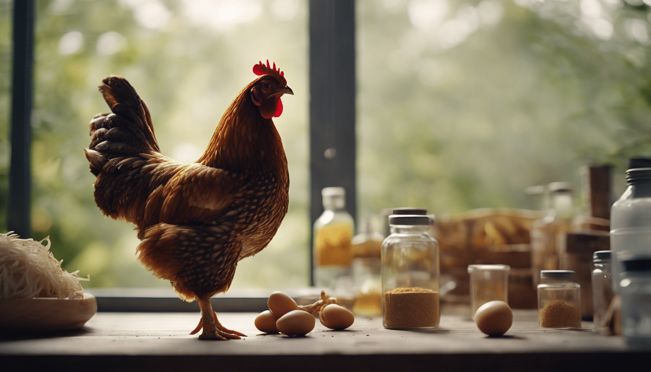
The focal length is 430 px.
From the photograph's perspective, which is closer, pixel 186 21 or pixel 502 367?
pixel 502 367

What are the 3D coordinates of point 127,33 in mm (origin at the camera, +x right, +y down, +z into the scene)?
(-737, -569, 1598)

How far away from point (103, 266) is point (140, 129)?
33.0 inches

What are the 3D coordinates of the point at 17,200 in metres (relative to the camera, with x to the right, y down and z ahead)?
(-1.08, 0.05, 1.51)

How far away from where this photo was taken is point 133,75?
1590mm

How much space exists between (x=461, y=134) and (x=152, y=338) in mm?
1302

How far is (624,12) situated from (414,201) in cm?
104

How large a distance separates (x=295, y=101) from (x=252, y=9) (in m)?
0.39

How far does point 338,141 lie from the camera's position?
153cm

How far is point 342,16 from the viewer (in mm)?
1544

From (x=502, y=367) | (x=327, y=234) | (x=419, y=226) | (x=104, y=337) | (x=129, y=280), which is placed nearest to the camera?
(x=502, y=367)

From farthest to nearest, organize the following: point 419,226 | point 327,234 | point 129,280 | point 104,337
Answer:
point 129,280, point 327,234, point 419,226, point 104,337

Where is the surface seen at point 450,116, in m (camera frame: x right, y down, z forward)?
(0.48, -0.27, 1.65)

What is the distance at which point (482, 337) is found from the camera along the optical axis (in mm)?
801

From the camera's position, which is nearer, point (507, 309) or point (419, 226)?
point (507, 309)

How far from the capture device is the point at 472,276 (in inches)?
44.7

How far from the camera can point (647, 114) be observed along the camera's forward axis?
5.19ft

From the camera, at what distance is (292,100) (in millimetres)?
1576

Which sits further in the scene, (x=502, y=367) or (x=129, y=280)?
(x=129, y=280)

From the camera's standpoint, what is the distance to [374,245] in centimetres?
132

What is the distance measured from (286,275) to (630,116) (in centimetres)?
140

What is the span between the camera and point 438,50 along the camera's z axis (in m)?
1.63

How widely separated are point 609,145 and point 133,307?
5.92 ft
